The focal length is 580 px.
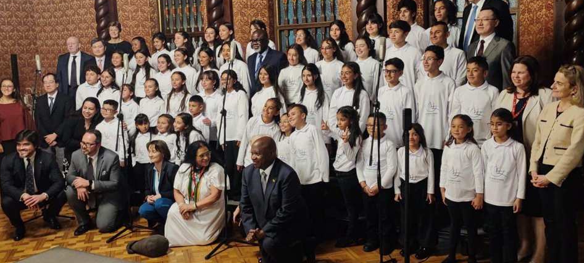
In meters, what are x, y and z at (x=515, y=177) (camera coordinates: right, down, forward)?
(1.55, 0.32, 4.02)

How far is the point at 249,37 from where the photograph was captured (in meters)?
8.24

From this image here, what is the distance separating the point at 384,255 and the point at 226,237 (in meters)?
1.36

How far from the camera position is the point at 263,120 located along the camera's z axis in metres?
5.18

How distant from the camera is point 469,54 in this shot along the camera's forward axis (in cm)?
489

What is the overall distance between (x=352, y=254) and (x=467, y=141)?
51.5 inches

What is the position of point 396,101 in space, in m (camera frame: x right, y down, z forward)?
(0.86, -0.25, 4.77)

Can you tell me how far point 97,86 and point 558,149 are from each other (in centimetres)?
511

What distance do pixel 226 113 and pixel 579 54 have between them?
136 inches

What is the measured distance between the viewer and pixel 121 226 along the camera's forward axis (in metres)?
5.72

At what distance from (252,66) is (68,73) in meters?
2.72

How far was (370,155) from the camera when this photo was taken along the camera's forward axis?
15.2ft

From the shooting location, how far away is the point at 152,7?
30.8ft

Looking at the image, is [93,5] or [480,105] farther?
[93,5]

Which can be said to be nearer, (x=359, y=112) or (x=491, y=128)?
(x=491, y=128)

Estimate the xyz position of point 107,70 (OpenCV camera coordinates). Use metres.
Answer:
(-2.13, -0.70, 6.65)

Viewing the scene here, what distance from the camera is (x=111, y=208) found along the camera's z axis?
18.4 feet

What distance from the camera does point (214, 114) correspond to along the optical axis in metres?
5.93

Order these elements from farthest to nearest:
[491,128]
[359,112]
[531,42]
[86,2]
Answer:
1. [86,2]
2. [531,42]
3. [359,112]
4. [491,128]

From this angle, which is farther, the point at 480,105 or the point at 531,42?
the point at 531,42

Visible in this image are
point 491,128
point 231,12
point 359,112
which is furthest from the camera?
point 231,12

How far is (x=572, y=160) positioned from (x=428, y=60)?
138cm

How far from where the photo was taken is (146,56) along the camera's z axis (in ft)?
22.9
